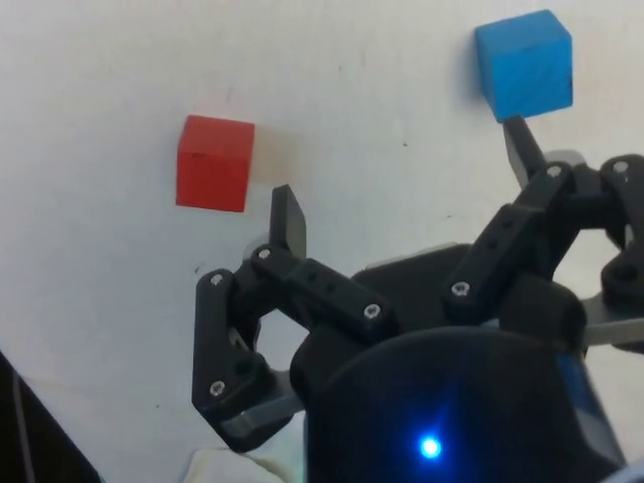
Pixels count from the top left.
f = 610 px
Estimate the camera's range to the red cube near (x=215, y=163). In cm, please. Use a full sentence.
The camera is separated from the red cube near (x=215, y=163) by 42 cm.

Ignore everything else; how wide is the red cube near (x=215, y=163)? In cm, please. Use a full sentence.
The red cube near (x=215, y=163) is approximately 5 cm in width.

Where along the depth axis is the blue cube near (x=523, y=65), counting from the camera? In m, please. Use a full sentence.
From the viewpoint of this photo, the blue cube near (x=523, y=65) is 0.38 m away.

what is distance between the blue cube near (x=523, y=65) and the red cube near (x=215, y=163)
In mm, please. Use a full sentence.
Going straight from the blue cube near (x=523, y=65) to the red cube near (x=215, y=163) covers 211 mm.

